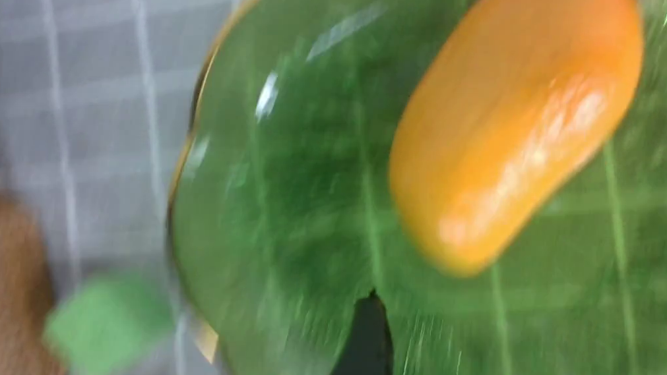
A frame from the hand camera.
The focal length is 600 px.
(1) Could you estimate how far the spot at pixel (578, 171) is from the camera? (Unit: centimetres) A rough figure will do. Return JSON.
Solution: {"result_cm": 24}
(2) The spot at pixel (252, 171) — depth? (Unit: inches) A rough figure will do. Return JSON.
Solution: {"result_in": 10}
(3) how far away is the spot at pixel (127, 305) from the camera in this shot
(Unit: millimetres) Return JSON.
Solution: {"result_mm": 247}
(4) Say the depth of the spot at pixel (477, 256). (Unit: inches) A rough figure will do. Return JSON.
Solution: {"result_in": 8}
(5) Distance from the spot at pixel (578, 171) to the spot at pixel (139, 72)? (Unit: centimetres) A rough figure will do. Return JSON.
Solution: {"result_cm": 20}
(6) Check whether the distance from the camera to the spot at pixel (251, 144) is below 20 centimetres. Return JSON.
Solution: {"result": false}
